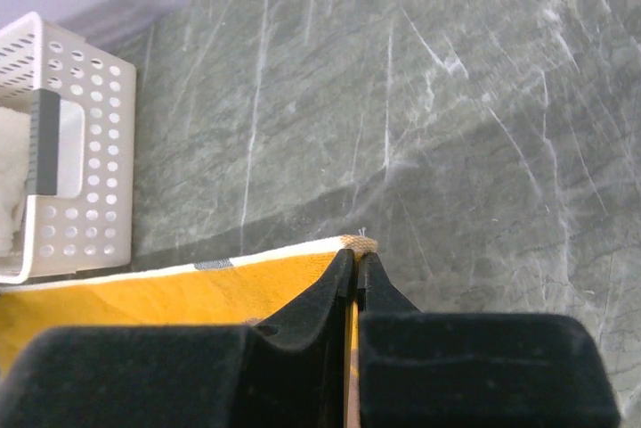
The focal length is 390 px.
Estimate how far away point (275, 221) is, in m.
0.28
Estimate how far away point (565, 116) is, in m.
0.20
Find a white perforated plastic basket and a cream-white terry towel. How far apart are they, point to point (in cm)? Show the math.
White perforated plastic basket: pixel (75, 235), depth ≈ 30.9 cm
Cream-white terry towel: pixel (10, 122), depth ≈ 40.9 cm
Offset across the image ≈ 18.7 cm
Depth offset = 40.9 - 30.9 = 10.0 cm
Total distance = √(offset across the image² + depth offset²) = √(18.7² + 10.0²) = 21.2 cm
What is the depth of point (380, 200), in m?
0.25
